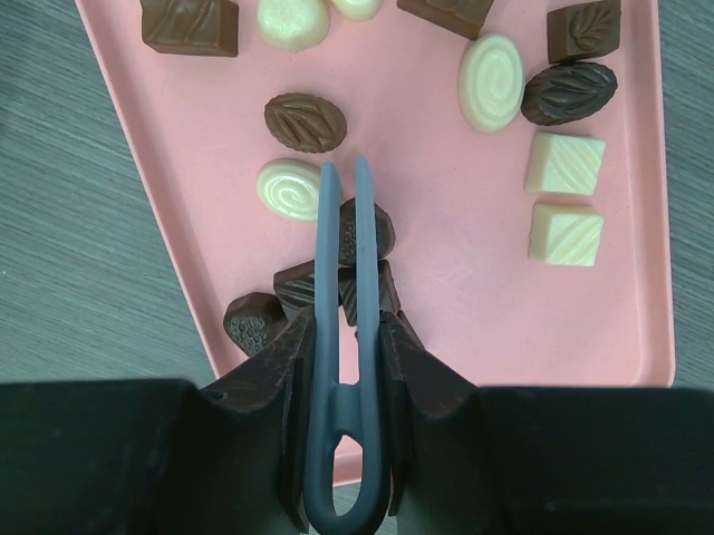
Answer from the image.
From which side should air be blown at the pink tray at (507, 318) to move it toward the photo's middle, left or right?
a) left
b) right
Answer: b) right
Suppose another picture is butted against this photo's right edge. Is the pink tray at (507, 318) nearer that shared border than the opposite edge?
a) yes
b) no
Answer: a) yes
